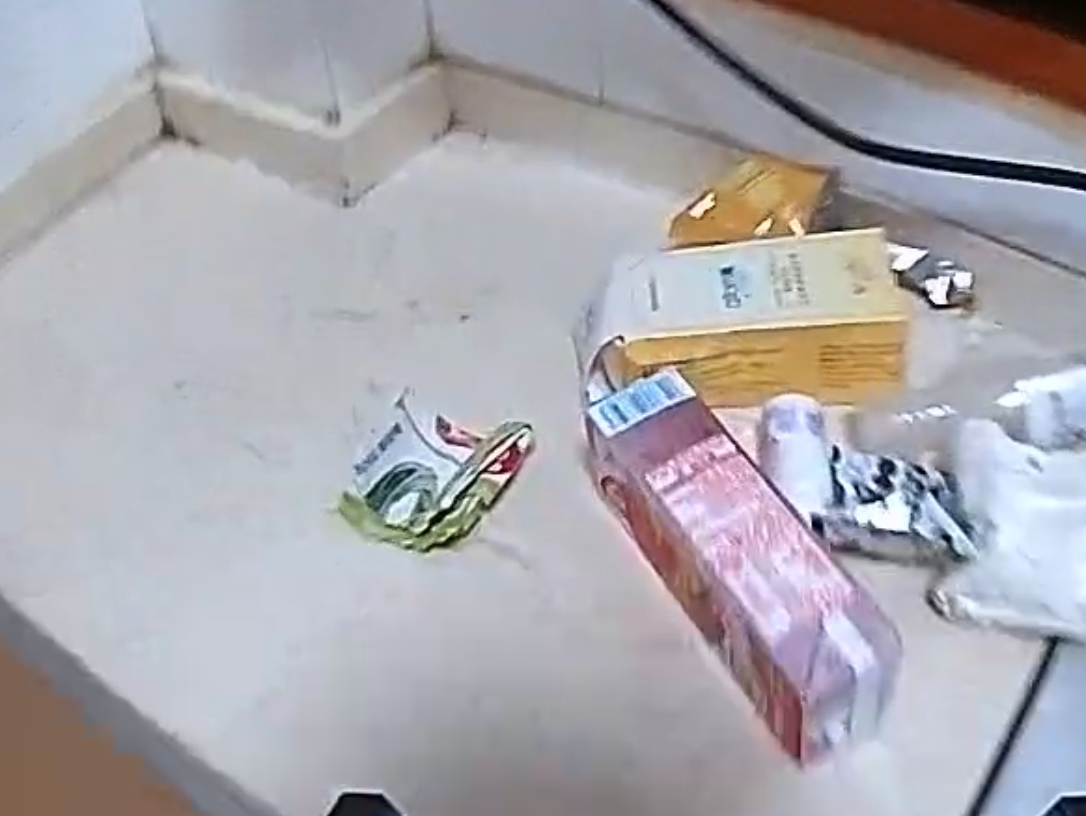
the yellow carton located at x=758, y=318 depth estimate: 17 in.
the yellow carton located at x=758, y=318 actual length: 5 in.
